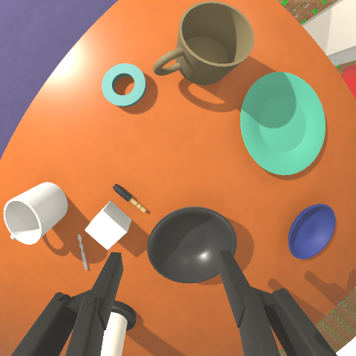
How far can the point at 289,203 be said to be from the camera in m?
0.340

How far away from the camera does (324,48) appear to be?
3.178ft

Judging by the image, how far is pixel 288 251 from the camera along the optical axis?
364 mm

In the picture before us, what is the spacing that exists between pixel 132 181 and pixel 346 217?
44.2cm

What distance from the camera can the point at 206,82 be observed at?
272 millimetres

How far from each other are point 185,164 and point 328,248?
37.3 centimetres

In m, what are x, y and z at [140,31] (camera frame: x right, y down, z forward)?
(-0.055, -0.221, 0.264)

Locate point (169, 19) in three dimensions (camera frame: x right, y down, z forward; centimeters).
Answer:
(-1.0, -24.0, 26.2)

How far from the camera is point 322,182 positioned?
0.335 metres

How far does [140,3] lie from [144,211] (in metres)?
0.332

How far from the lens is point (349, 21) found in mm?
642

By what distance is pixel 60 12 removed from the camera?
0.422m

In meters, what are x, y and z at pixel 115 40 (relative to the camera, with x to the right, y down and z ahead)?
(-0.092, -0.208, 0.266)

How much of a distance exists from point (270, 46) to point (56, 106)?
353 millimetres

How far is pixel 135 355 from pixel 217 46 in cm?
70.6

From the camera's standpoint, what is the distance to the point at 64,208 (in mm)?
307

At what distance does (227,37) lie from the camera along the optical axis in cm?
24.1
